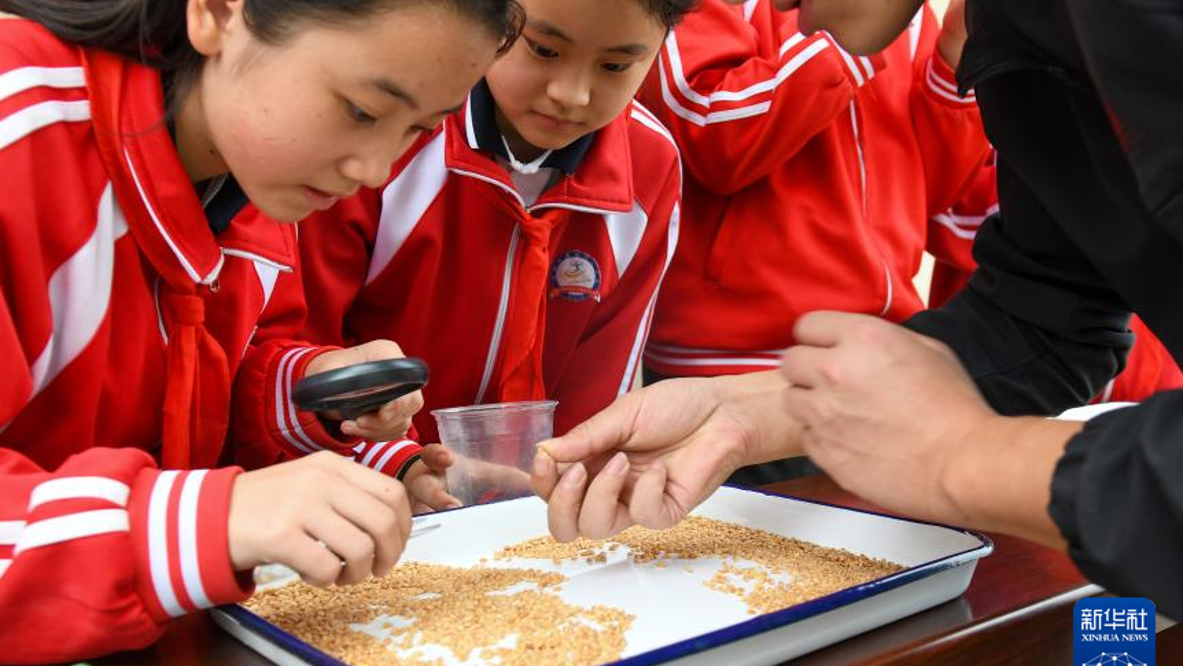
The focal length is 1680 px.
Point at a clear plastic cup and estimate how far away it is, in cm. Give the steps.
Location: (493, 446)
Endpoints: (449, 484), (555, 401)
Size in pixels = √((555 − 449)² + (484 − 401)²) = 135 px
True size ≈ 9.3 cm
Distance = focal length × true size ÷ size in pixels = 1680 × 9.3 ÷ 135 = 115.7 cm
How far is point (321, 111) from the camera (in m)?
1.052
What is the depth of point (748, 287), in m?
1.590
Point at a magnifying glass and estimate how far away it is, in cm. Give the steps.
Location: (360, 387)
Endpoints: (294, 403), (427, 371)
Size in pixels = √((427 − 294)² + (403 − 371)²) = 137 px
True size ≈ 8.3 cm
Distance = focal length × true size ÷ size in pixels = 1680 × 8.3 ÷ 137 = 101.8 cm
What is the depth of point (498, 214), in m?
1.435
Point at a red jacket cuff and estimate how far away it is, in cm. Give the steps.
Location: (184, 540)
Endpoints: (177, 471), (191, 611)
Size in pixels = √((191 − 177)² + (611 − 471)²) = 141 px
True size ≈ 7.4 cm
Distance = focal length × true size ÷ size in pixels = 1680 × 7.4 ÷ 141 = 88.2 cm
